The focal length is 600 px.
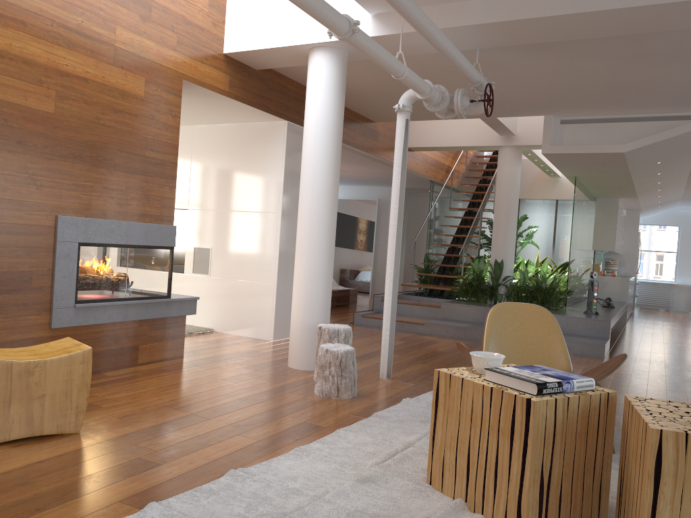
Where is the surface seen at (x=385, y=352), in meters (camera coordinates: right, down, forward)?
(0.32, 0.74, 4.71)

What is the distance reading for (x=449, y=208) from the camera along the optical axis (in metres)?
10.6

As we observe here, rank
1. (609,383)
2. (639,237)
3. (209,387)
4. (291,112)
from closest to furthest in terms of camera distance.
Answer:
1. (209,387)
2. (609,383)
3. (291,112)
4. (639,237)

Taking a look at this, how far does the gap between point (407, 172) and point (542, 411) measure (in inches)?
301

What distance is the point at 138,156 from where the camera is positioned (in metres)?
4.44

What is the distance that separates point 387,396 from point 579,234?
6.44 meters

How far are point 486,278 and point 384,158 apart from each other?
2.63m

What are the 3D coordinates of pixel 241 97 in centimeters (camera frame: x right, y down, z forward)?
(-94, -147, 546)

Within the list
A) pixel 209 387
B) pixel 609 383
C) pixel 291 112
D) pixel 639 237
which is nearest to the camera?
pixel 209 387

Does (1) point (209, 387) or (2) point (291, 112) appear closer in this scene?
(1) point (209, 387)

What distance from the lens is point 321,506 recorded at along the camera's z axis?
2.32 metres

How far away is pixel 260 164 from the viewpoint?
6.30m

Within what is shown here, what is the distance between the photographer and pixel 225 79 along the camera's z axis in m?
5.23

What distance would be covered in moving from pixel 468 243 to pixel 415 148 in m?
2.03

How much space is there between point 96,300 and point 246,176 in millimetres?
2569

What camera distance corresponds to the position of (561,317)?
24.0ft

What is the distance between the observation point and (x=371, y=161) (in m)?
9.11

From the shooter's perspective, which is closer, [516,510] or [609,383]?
[516,510]

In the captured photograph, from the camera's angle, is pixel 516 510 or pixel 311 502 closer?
pixel 516 510

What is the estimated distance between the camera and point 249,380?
4.39 metres

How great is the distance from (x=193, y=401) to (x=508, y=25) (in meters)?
3.27

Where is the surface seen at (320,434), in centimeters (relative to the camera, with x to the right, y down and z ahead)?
(-14, 95, 323)

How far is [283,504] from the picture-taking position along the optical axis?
233cm
